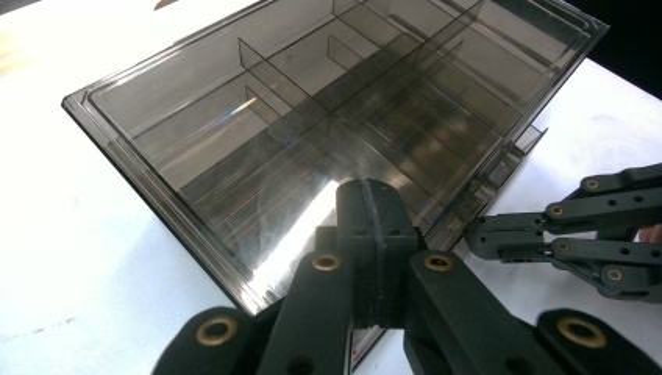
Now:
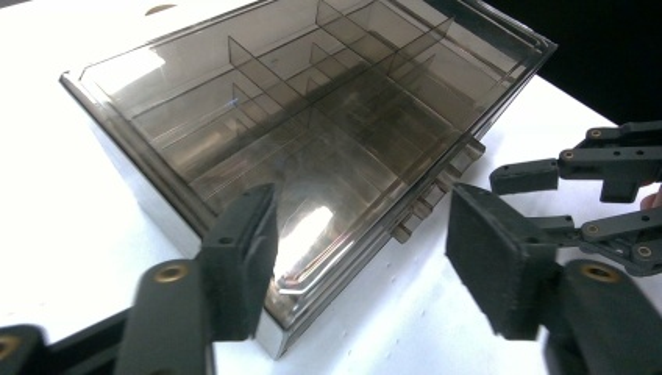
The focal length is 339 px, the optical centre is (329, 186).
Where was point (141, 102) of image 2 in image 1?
[145, 119]
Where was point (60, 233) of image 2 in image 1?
[80, 248]
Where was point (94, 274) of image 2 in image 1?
[115, 289]
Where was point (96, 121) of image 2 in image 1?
[97, 145]
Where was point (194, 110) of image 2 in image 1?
[206, 118]
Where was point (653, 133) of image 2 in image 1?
moved
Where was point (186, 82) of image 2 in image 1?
[196, 90]
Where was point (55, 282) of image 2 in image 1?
[78, 298]
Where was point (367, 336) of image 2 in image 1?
[395, 351]
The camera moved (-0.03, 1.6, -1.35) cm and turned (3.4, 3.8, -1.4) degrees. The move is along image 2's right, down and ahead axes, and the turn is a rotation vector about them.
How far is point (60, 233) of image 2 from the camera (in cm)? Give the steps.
Same point in image 1: (80, 248)
Lens distortion: small
Without the rotation = (80, 248) rotated by (-3.4, -3.8, 1.4) degrees = (38, 266)
Disparity in y = 266 - 233 = 33 px
Pixels from centre = 266 - 186 = 80 px
Depth = (focal length × move down - pixels from centre × move ahead) / disparity = (339 × 1.6 - 80 × (-1.35)) / 33 = (542.4 - (-108)) / 33 = 650.4 / 33 = 19.7 cm
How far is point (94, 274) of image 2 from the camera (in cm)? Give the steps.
Same point in image 1: (115, 289)
Lens distortion: small
Without the rotation = (115, 289) rotated by (-3.4, -3.8, 1.4) degrees = (74, 311)
Disparity in y = 311 - 274 = 37 px
Pixels from centre = 311 - 186 = 125 px
Depth = (focal length × move down - pixels from centre × move ahead) / disparity = (339 × 1.6 - 125 × (-1.35)) / 37 = (542.4 - (-168.75)) / 37 = 711.15 / 37 = 19.2 cm
